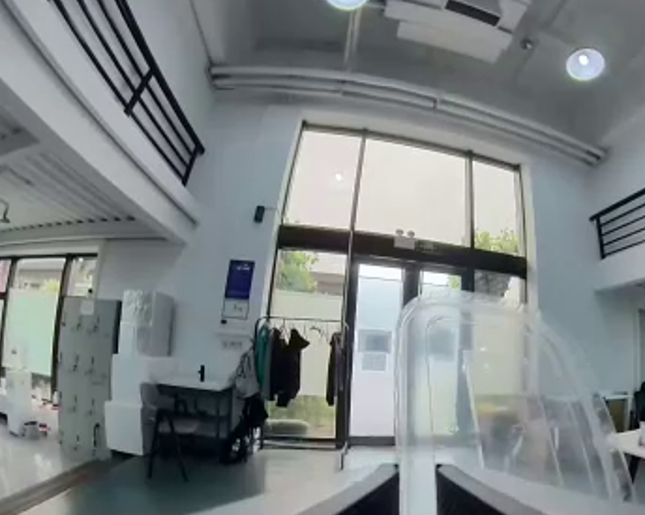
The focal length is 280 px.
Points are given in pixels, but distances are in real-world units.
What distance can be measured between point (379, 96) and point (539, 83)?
272.6cm

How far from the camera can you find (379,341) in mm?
3340

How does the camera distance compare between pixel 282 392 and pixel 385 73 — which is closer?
pixel 282 392

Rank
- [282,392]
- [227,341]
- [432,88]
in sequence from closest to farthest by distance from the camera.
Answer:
[282,392], [227,341], [432,88]

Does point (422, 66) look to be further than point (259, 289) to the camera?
Yes

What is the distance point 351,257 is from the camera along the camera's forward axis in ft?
11.896

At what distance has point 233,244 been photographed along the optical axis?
351.3cm

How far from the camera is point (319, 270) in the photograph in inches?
143.70

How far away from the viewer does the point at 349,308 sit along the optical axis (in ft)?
11.314

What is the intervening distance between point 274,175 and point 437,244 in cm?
230.3

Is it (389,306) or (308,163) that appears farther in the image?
(308,163)

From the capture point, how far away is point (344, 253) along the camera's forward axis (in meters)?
3.657

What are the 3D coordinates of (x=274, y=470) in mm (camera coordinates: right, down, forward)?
(-583, 1958, 2281)

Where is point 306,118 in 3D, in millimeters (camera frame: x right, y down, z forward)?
(-307, -2078, 4349)

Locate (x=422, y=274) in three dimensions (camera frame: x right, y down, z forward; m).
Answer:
(1.297, 0.193, 3.572)

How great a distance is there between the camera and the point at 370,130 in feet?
14.094

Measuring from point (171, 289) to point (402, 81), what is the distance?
391.7 cm

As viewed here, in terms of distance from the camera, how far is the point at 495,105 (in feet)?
12.483

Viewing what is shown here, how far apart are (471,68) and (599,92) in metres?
2.223

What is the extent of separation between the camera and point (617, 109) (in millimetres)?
2852

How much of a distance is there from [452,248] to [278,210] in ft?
7.607

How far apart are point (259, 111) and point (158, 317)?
9.992 ft

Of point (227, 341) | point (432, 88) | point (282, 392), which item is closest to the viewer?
point (282, 392)
